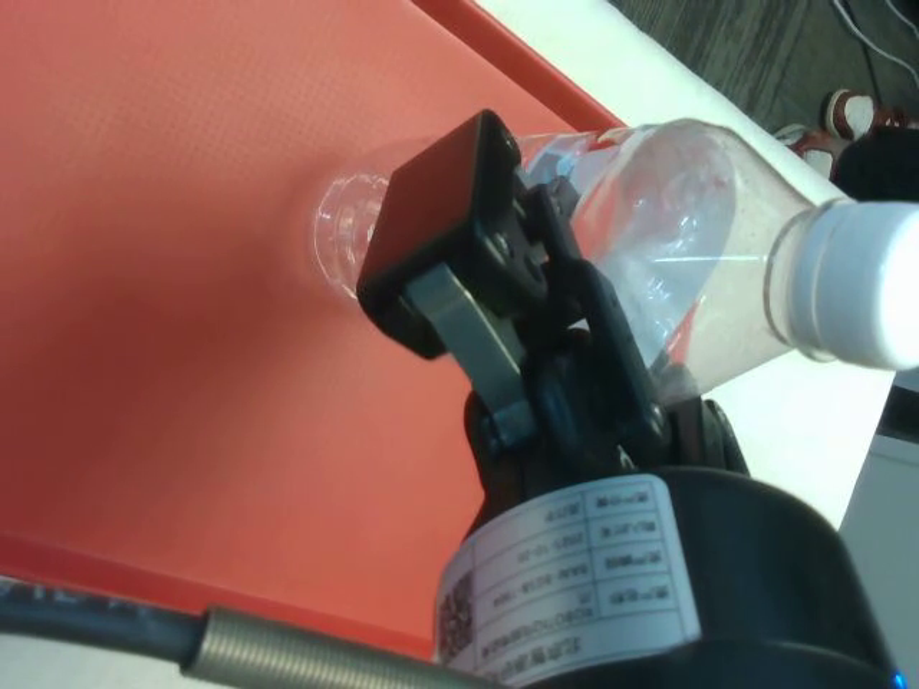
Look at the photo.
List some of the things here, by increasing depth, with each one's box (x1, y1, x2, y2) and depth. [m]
1. red plastic tray: [0, 0, 612, 655]; 0.330 m
2. red sneaker: [774, 123, 849, 179]; 1.506 m
3. red sneaker: [821, 89, 919, 141]; 1.619 m

